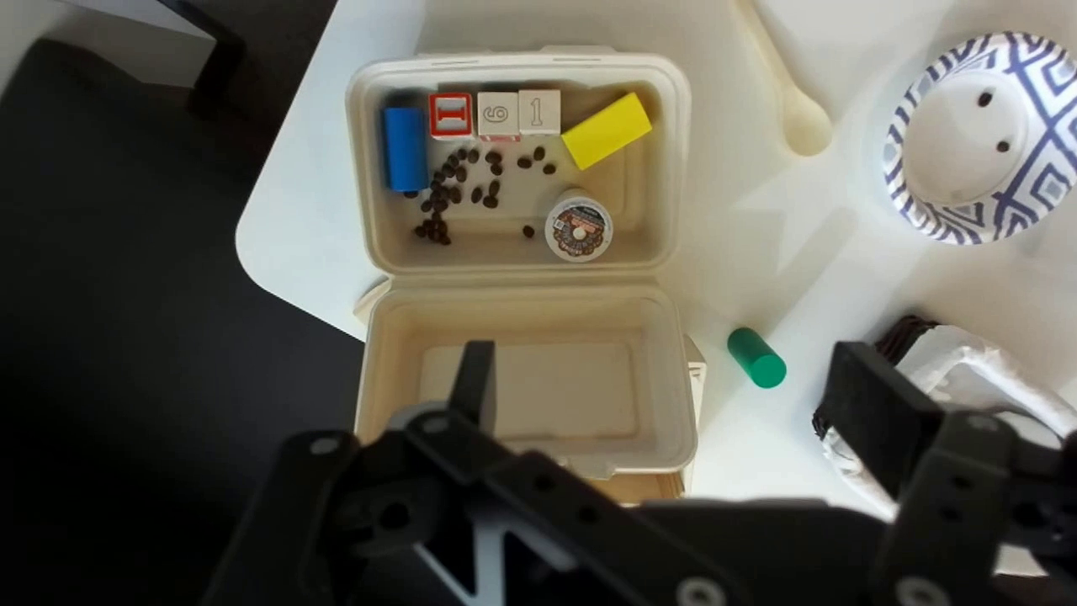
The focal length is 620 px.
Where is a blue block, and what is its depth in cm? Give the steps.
Position in the image: (401, 119)
Opposite edges: (403, 108), (407, 191)
Apparent span = √((407 - 403)² + (191 - 108)²) = 83 px
Physical span ≈ 6.0 cm
Distance = focal length × physical span / apparent span = 620 × 6.0 / 83 = 44.8 cm
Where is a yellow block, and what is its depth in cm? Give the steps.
Position in the image: (618, 124)
Opposite edges: (570, 153), (644, 109)
Apparent span = √((644 - 570)² + (153 - 109)²) = 86 px
Physical span ≈ 6.1 cm
Distance = focal length × physical span / apparent span = 620 × 6.1 / 86 = 44.0 cm
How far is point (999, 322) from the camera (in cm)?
52.7
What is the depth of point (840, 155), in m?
0.486
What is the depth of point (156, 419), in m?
0.834
